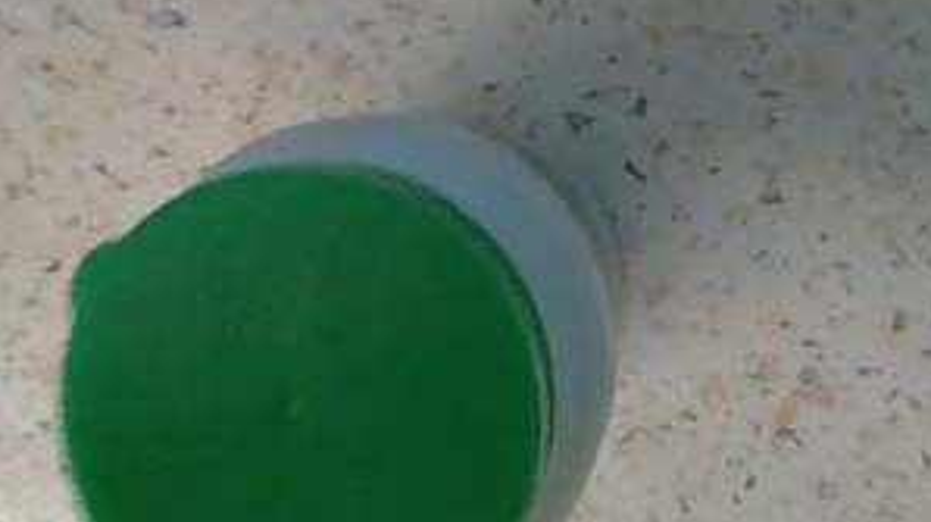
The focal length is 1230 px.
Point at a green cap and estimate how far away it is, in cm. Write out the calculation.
Location: (307, 414)
Edge pixels: (64, 414), (548, 414)
Size in the image = 548 - 64 = 484 px
Real size: about 3.9 cm
Depth = focal length * real size / size in the image = 1230 * 3.9 / 484 = 9.9 cm
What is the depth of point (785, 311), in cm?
18.8
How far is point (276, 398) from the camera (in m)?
0.095
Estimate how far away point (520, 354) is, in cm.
9.3
